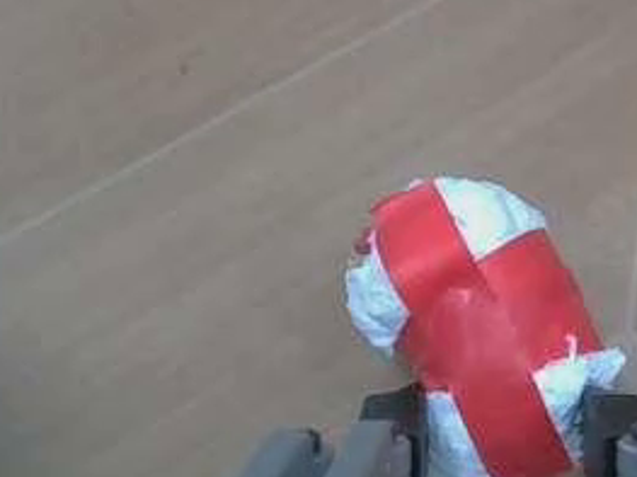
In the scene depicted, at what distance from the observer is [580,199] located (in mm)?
272

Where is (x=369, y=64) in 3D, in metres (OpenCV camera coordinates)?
(0.017, -0.059, 0.319)

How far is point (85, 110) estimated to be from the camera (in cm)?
33.7

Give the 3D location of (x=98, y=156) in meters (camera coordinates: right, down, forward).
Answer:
(-0.071, -0.027, 0.324)

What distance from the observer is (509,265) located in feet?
0.62

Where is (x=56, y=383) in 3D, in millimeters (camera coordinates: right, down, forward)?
(-72, 41, 281)

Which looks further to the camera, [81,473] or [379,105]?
[379,105]

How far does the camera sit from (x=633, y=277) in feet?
0.84

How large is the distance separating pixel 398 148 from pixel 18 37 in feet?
0.52

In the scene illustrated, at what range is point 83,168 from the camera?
0.32m

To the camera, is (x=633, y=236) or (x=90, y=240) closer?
(x=633, y=236)

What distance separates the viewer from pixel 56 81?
34.8cm

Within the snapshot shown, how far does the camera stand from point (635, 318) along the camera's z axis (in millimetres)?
249

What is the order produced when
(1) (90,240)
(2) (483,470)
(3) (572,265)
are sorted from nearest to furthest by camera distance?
(2) (483,470)
(3) (572,265)
(1) (90,240)

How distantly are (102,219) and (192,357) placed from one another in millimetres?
62

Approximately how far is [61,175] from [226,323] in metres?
0.09

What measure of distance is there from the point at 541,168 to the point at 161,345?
0.401ft

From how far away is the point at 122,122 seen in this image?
330mm

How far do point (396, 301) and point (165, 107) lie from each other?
0.519 ft

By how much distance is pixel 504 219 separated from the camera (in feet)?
0.64

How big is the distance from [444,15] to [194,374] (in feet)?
0.48

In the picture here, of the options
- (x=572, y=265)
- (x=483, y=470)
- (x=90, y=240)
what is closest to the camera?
(x=483, y=470)

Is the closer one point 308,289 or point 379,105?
point 308,289
